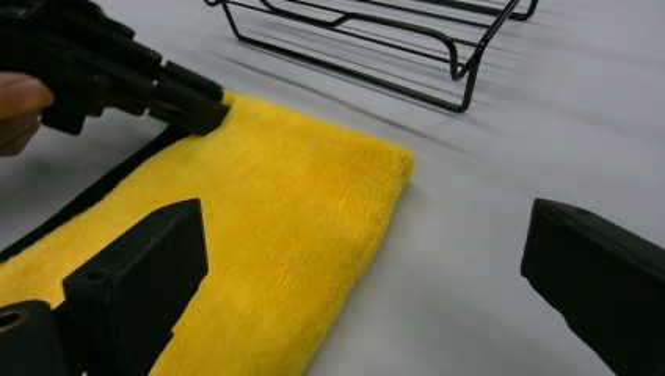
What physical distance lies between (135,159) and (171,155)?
2.6cm

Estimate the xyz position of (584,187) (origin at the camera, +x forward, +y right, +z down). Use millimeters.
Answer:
(161, 120, 0)

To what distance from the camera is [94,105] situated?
160 millimetres

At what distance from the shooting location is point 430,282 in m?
0.146

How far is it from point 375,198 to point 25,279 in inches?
6.43

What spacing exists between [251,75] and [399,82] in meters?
0.109

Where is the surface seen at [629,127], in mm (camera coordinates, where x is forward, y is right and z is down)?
(176, 155, -31)

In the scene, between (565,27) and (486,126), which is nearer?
(486,126)

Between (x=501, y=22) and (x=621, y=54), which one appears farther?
(x=621, y=54)

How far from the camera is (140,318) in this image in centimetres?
6.4

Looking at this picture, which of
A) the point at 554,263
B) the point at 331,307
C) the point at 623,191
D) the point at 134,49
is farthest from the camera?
the point at 134,49

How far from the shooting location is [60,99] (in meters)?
0.156

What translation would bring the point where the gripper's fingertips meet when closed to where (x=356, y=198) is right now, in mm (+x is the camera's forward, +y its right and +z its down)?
(43, 3, -2)

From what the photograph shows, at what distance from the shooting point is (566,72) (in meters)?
0.206

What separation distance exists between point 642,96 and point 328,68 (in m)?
0.186

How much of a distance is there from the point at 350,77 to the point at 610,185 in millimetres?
159

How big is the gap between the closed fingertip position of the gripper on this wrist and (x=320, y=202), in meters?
0.048

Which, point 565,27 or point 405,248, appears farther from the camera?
point 565,27

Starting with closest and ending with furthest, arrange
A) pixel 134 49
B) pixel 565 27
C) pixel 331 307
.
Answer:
pixel 331 307
pixel 134 49
pixel 565 27

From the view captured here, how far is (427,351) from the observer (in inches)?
5.14

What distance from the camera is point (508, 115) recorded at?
193 millimetres

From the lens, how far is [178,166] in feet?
0.610

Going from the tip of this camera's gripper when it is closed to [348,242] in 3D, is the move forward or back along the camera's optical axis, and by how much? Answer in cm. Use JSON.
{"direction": "forward", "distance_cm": 3.2}

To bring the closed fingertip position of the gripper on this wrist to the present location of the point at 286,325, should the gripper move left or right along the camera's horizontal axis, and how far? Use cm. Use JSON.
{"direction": "left", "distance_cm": 2.6}

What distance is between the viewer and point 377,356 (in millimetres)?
132

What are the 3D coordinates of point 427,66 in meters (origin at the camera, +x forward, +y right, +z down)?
(0.228, 0.064, -0.081)

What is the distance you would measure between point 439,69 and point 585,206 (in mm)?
120
